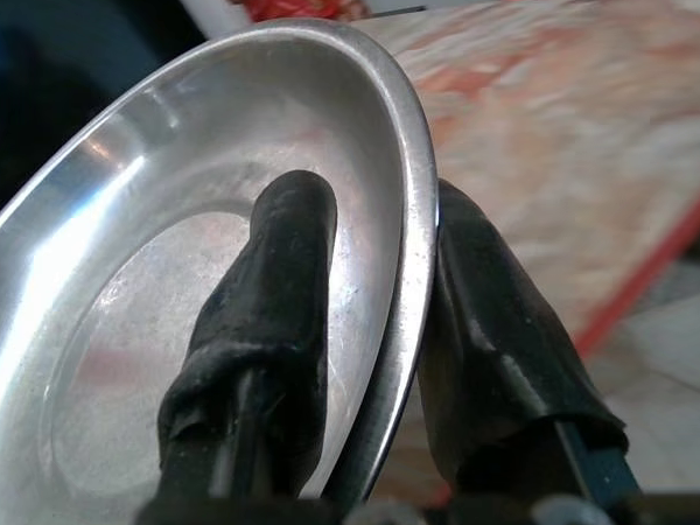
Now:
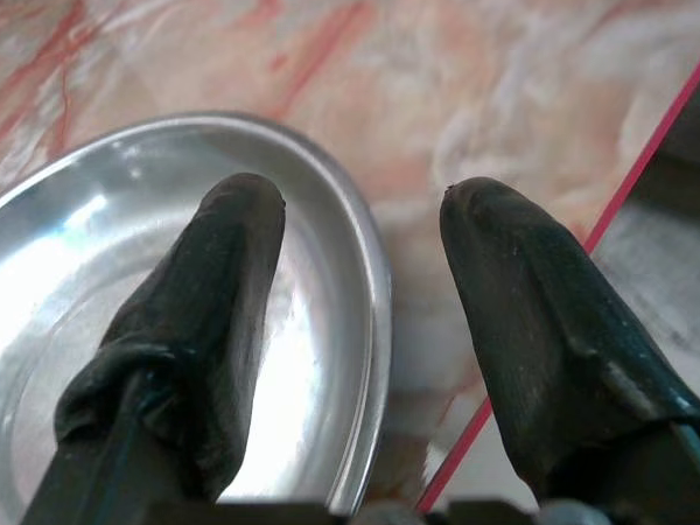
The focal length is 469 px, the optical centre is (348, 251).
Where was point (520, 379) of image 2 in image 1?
on the gripper
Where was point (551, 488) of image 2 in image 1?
on the gripper
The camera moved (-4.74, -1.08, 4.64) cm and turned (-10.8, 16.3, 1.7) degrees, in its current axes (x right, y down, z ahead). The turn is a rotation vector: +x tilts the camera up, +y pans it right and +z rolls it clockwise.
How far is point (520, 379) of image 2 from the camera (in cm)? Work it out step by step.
Same point in image 1: it moves with the camera, so can't triangulate
Estimated depth ≈ 6.7 cm
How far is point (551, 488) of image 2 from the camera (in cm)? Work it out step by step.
Same point in image 1: it moves with the camera, so can't triangulate
Estimated depth ≈ 6.2 cm
